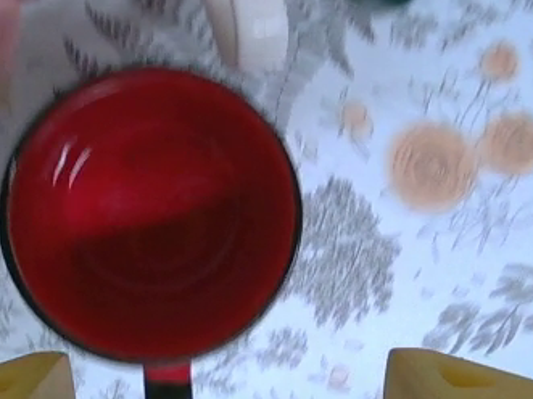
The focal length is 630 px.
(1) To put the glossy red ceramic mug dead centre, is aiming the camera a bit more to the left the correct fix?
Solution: yes
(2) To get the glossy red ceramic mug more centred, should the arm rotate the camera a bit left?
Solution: yes
